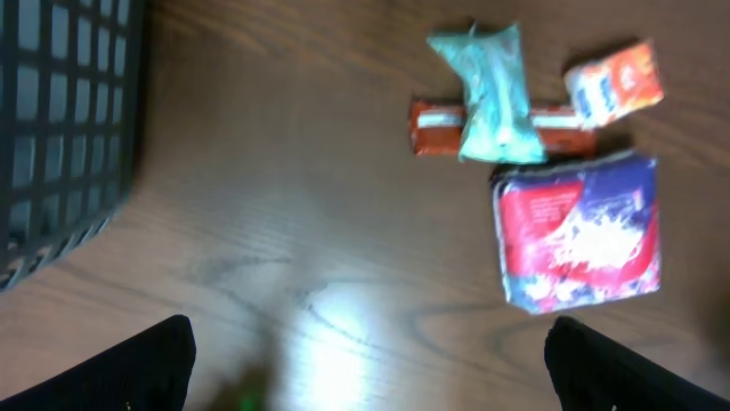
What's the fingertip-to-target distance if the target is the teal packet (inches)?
9.3 inches.
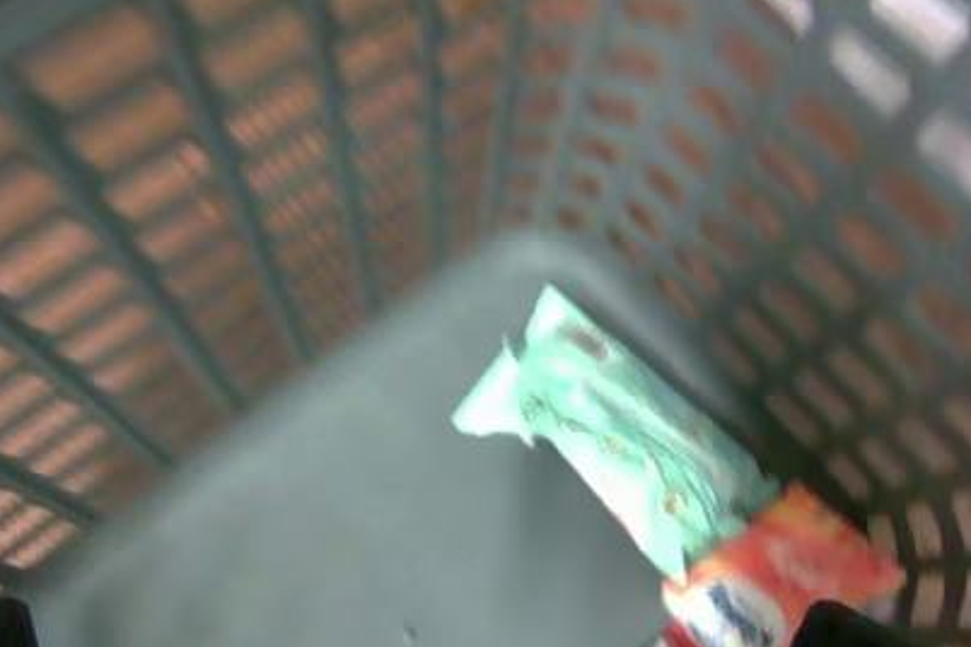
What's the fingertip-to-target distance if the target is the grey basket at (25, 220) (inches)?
5.6 inches.
